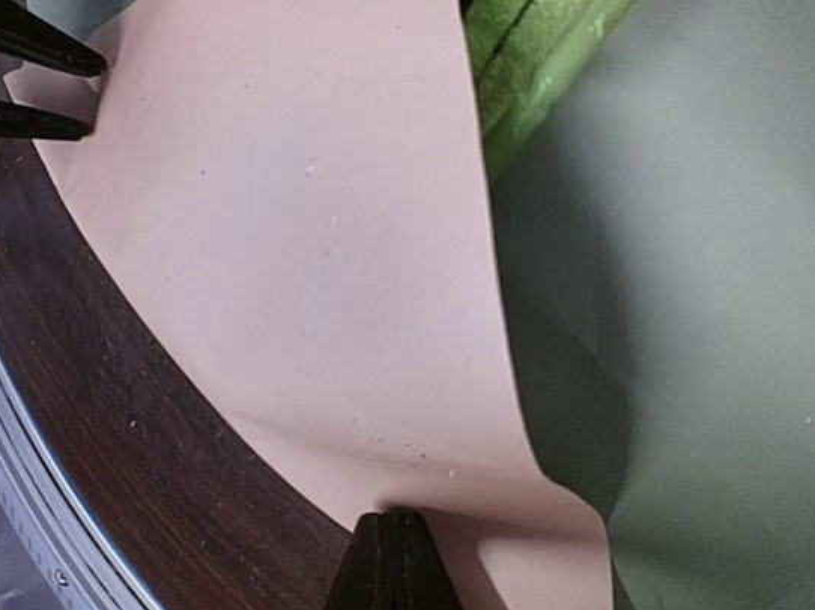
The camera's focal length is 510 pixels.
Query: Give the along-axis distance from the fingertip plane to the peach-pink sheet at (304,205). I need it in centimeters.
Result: That'd be 3.1cm.
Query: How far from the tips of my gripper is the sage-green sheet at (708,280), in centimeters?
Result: The gap is 7.4cm.
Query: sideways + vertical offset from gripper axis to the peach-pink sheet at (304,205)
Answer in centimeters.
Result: You'd move 1.7cm left and 5.8cm up.
